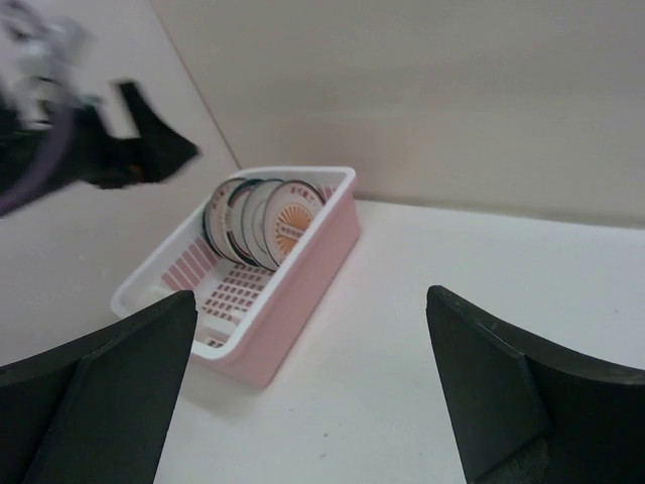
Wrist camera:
| depth reading for the point at (564, 296) | 57.6 centimeters. |
| depth reading for the point at (558, 367) | 7.2 centimeters. |
| depth reading for the point at (435, 292) | 13.8 centimeters. |
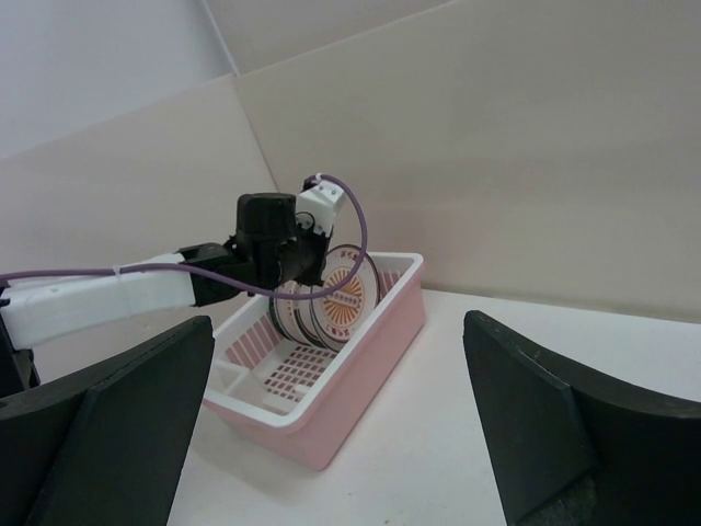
| depth reading for the point at (677, 313) | 68.8 centimeters. |
| depth reading for the point at (151, 379) | 10.4 centimeters. |
| depth reading for the point at (380, 397) | 74.9 centimeters. |
